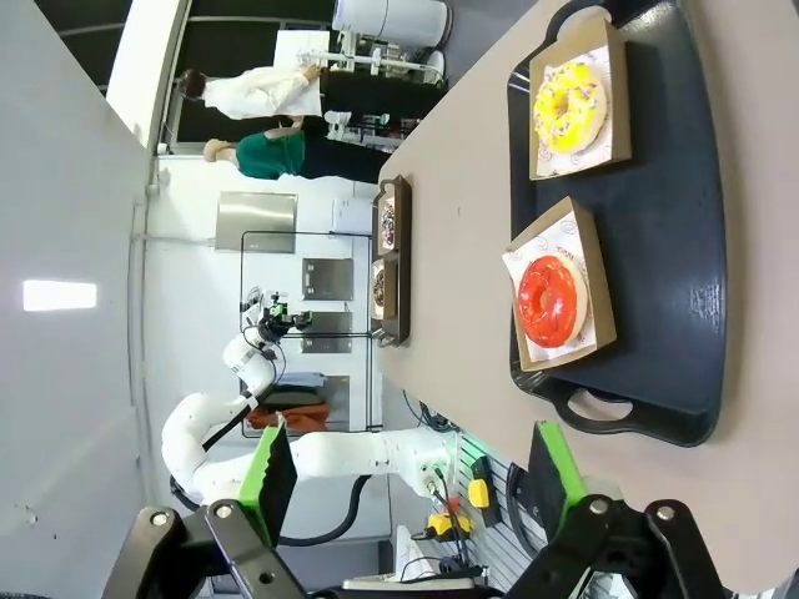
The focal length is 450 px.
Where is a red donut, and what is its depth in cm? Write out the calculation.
Location: (553, 296)
Edges: (551, 255), (551, 347)
Size in pixels = 347 − 255 = 92 px
Physical size ≈ 8.8 cm
Depth = focal length × physical size / size in pixels = 450 × 8.8 / 92 = 43.0 cm
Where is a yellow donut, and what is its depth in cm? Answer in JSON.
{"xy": [569, 109], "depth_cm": 37.8}
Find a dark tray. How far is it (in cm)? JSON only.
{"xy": [656, 205], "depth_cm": 32.4}
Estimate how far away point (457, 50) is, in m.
2.745
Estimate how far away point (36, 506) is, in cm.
170.0
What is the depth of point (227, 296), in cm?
416.4
